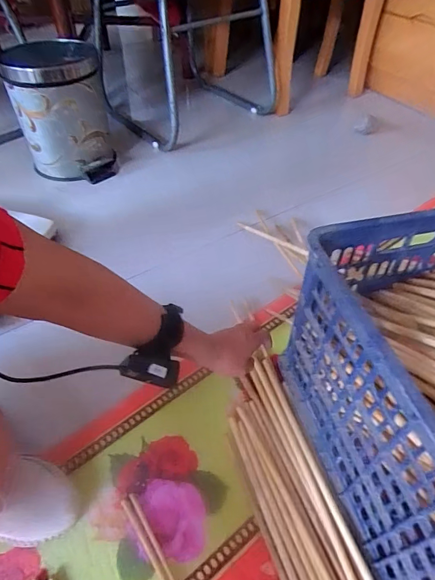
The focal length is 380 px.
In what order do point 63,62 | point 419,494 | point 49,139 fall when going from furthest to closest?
point 49,139 > point 63,62 > point 419,494

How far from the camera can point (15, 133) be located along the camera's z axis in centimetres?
115.8

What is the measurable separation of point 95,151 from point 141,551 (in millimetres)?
950

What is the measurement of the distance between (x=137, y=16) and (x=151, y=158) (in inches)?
23.04

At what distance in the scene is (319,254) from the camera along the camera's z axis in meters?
0.451

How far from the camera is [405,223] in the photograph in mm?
513

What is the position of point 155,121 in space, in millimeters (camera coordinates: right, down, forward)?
(-245, -664, 1503)

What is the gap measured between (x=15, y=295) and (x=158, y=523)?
0.366 metres

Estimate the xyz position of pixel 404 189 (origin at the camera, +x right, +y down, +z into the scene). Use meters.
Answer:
(0.574, -0.310, 1.182)

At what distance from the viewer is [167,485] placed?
54.5cm

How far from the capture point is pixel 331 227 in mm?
489

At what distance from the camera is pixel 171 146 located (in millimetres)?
1212

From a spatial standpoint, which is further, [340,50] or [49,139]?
[340,50]

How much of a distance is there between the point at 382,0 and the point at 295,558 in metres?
1.643

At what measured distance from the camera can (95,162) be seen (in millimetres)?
1061

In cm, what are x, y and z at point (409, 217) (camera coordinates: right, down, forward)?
(25.3, -9.6, 51.0)

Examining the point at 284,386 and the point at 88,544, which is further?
the point at 284,386

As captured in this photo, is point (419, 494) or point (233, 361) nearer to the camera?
point (419, 494)

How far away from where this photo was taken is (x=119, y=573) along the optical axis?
1.561 feet

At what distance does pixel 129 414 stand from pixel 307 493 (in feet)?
0.945

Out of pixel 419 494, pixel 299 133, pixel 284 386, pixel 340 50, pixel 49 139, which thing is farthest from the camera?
pixel 340 50

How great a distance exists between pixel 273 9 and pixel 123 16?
54.3cm

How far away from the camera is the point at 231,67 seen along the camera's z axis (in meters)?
1.740
